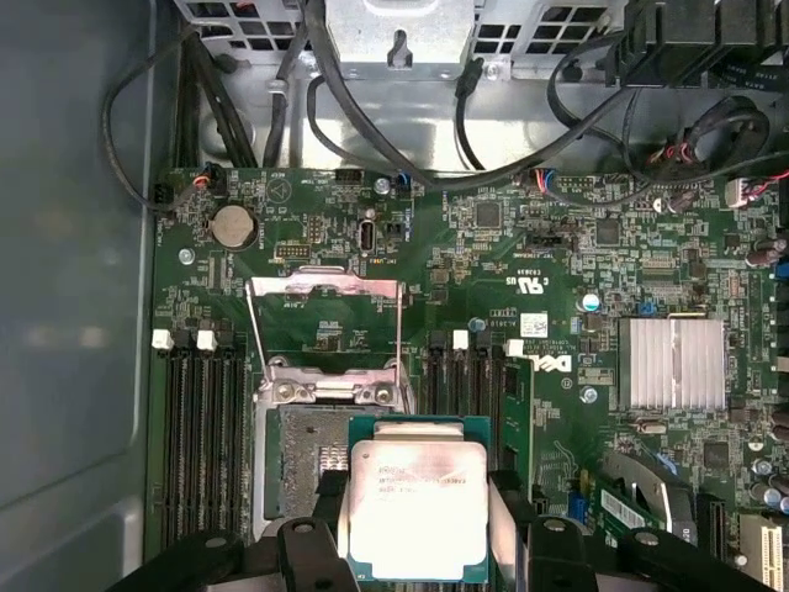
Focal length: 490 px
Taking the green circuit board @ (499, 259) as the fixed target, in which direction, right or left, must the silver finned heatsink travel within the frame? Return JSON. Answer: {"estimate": "left"}
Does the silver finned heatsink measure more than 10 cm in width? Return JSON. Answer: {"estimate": false}
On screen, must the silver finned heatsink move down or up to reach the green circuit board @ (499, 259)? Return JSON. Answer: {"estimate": "up"}
